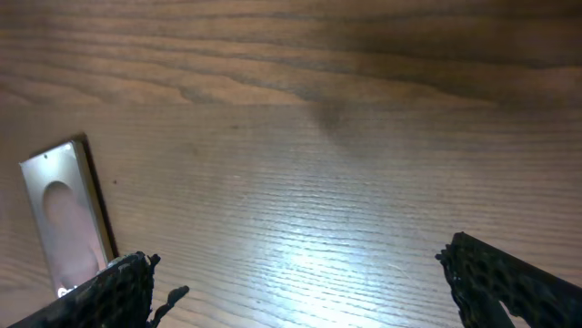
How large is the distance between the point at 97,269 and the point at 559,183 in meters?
0.34

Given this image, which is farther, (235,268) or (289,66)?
(235,268)

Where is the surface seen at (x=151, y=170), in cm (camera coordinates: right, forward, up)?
(-11.1, 23.7, -0.7)

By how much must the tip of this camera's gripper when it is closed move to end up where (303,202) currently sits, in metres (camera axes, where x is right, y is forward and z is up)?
(0.010, 0.107, 0.008)

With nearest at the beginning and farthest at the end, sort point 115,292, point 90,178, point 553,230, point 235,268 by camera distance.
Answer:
point 115,292, point 553,230, point 235,268, point 90,178

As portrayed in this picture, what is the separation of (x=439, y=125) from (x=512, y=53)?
0.05 metres

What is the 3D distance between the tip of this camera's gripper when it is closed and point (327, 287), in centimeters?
12.1

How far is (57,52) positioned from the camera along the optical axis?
25.8cm

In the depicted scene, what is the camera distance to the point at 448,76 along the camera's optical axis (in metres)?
0.17

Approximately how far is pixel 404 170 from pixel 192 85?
0.530ft

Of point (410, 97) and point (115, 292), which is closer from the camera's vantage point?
point (115, 292)

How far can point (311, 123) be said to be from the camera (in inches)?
7.74

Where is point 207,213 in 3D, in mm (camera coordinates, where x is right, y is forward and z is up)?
(-61, 225, -39)

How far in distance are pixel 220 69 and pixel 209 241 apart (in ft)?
0.42

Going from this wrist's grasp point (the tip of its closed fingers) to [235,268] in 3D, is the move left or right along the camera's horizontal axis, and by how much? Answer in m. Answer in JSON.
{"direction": "left", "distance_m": 0.040}

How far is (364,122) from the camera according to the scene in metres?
0.19

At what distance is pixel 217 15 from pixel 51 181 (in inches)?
8.08

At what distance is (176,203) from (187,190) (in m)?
0.01

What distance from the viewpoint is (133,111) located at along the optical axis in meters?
0.24

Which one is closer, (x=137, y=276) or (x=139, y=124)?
(x=137, y=276)

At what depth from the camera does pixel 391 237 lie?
0.19 metres

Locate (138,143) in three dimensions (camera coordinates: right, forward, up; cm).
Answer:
(-12.2, 23.9, 1.6)

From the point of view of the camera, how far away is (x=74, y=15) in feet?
0.82

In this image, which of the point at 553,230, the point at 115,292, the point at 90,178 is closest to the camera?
the point at 115,292

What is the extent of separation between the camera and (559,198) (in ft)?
0.52

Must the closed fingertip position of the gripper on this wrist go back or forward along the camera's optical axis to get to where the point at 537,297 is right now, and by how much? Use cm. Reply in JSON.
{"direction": "back", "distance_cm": 3.4}

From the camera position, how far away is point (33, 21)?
26.3cm
